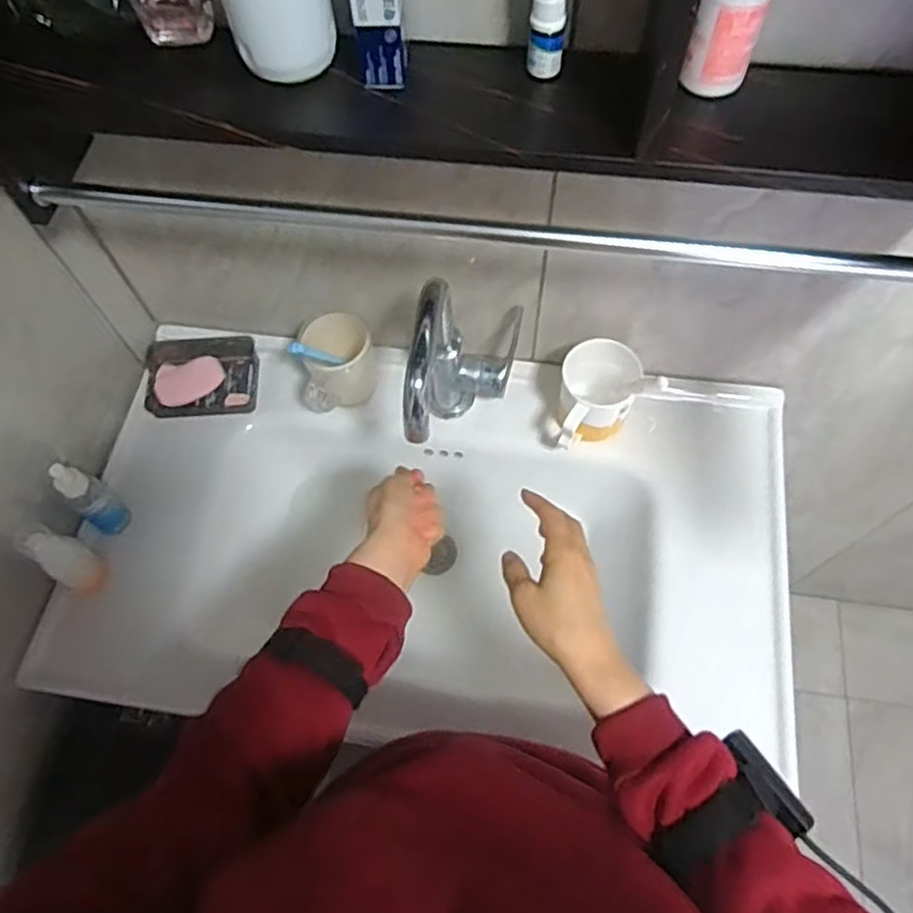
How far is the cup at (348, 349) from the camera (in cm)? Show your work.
Edge pixels: (328, 313), (328, 410)
True size ≈ 11.7 cm
Apparent size = 410 − 313 = 97 px
Focal length ≈ 700 px
Depth = focal length × true size ÷ apparent size = 700 × 11.7 ÷ 97 = 84.4 cm
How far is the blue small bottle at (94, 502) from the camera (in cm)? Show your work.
Edge pixels: (51, 464), (124, 530)
True size ≈ 10.6 cm
Apparent size = √((124 − 51)² + (530 − 464)²) = 98 px
Depth = focal length × true size ÷ apparent size = 700 × 10.6 ÷ 98 = 75.7 cm
